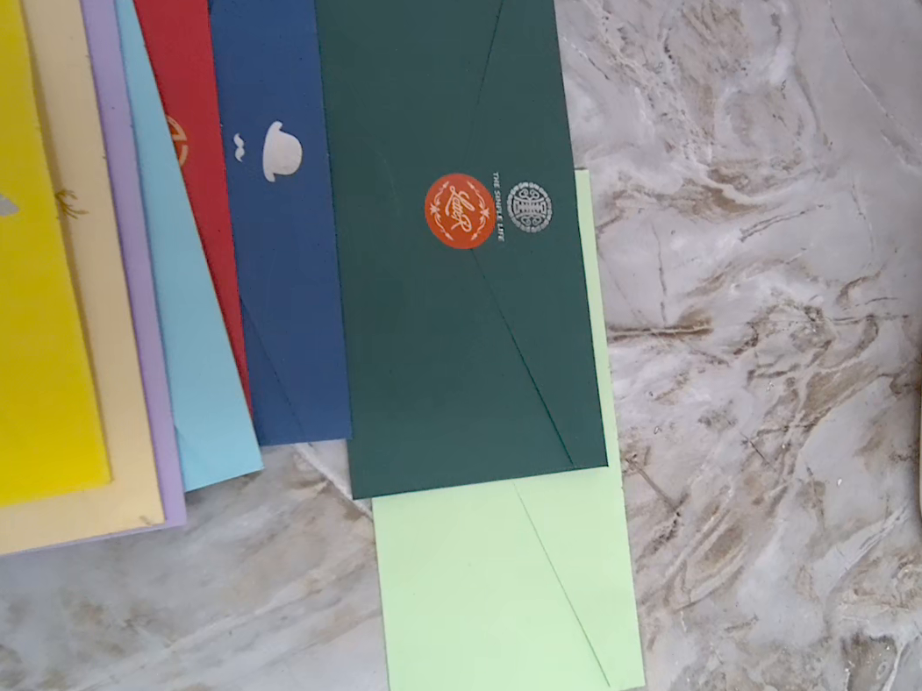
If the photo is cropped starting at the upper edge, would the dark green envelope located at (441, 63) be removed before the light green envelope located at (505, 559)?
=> Yes.
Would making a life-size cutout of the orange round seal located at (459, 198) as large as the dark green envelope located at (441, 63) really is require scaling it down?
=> No.
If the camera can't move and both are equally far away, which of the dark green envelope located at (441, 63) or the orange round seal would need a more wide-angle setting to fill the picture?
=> The dark green envelope.
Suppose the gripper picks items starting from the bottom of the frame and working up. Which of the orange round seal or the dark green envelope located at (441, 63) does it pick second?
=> The dark green envelope.
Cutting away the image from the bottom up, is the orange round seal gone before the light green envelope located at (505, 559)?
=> No.
